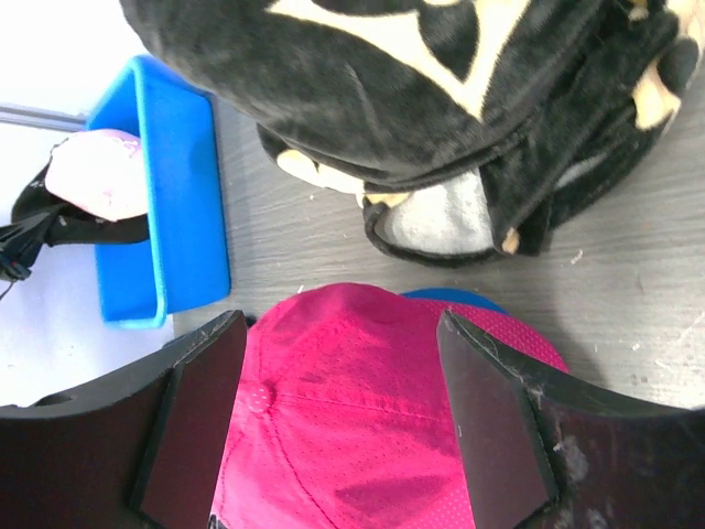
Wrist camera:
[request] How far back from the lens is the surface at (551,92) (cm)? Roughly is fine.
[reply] The estimated depth of the surface at (551,92) from the camera is 26 cm.
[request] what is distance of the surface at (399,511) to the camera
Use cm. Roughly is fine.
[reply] The camera is separated from the surface at (399,511) by 24 cm.
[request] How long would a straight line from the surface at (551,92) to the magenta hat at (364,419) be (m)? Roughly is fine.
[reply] In the real scene, the surface at (551,92) and the magenta hat at (364,419) are separated by 0.22 m, point to point.
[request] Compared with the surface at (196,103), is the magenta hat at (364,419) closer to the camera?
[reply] Yes
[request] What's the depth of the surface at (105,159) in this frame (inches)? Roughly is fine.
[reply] From the lens, the surface at (105,159) is about 26 in away.
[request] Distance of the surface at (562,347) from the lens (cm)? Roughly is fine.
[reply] The surface at (562,347) is at a depth of 33 cm.
